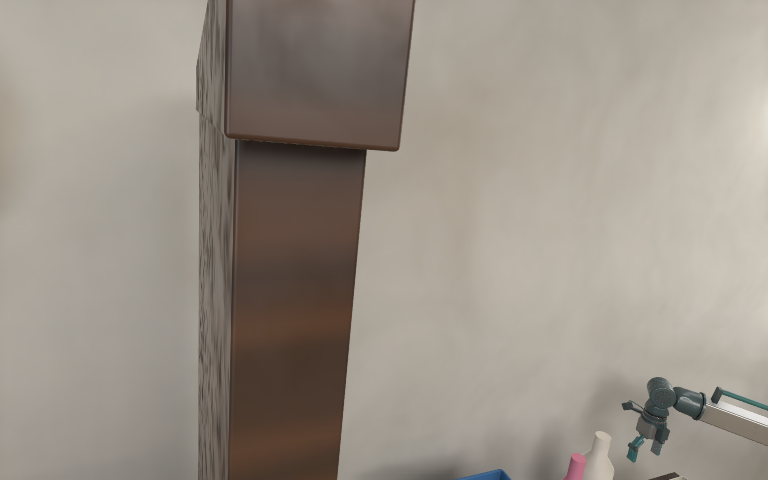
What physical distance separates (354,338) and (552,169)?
74.5cm

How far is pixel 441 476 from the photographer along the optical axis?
1500 mm

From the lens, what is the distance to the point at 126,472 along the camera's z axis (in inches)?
43.27

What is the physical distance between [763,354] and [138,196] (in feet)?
8.334

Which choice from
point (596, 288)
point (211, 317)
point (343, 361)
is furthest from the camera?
point (596, 288)

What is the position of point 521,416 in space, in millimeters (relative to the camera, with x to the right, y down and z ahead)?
(468, 601, 1569)

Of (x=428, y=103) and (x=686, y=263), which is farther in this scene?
(x=686, y=263)

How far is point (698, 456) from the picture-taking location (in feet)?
6.830

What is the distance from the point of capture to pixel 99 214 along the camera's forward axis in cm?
93.6

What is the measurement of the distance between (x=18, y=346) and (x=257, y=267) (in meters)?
1.059

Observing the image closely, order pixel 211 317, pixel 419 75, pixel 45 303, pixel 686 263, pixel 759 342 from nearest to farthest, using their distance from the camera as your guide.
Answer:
pixel 211 317
pixel 45 303
pixel 419 75
pixel 686 263
pixel 759 342

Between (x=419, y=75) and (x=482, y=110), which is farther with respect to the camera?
(x=482, y=110)

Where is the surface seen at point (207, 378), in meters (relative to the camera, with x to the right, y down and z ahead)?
(-0.162, 0.127, 0.422)

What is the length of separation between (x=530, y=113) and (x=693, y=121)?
0.660 metres

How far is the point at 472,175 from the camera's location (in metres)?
1.244

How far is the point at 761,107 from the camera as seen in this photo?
1.616 m

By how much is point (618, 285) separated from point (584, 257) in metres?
0.210

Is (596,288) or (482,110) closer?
(482,110)

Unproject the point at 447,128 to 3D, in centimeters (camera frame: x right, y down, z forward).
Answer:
(16.2, -28.5, 117.9)

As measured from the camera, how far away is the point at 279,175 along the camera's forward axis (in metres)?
0.171

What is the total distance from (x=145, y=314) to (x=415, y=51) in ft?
2.830

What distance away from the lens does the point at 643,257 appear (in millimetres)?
1590

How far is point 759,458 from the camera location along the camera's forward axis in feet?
7.584
